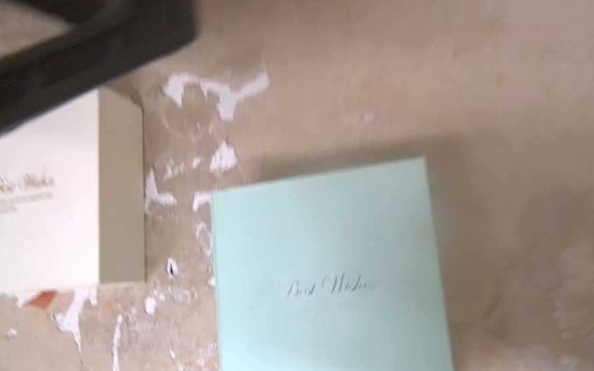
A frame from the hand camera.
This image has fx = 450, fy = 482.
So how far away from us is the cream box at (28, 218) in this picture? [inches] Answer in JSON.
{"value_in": 8.7}
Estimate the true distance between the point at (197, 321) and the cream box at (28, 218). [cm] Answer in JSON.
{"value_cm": 9.4}
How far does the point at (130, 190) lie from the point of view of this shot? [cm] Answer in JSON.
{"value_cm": 23.7}
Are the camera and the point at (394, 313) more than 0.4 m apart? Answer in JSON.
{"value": false}
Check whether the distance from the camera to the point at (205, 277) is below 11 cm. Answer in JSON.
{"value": false}
